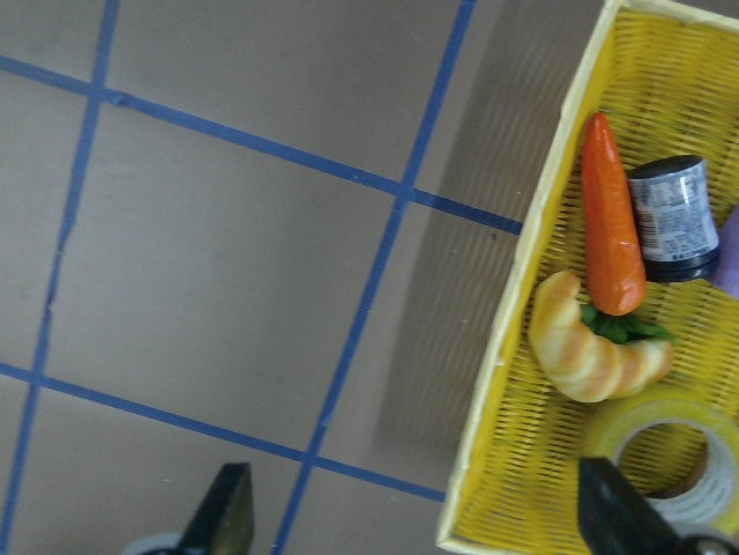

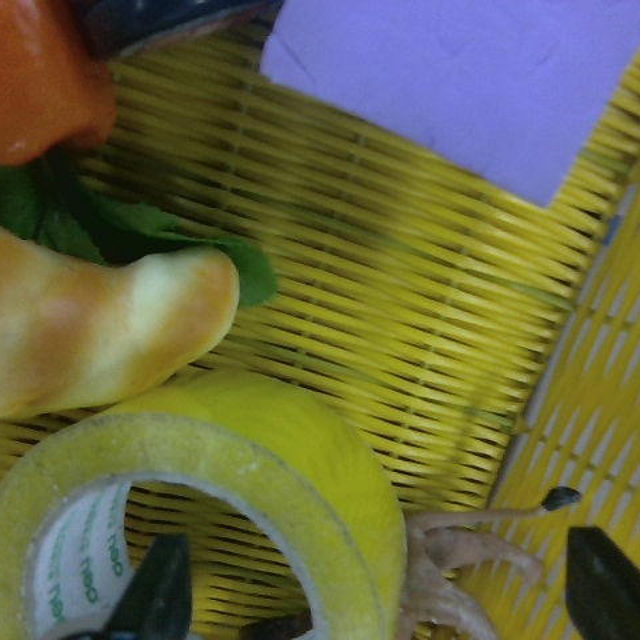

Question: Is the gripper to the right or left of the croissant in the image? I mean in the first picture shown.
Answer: Left.

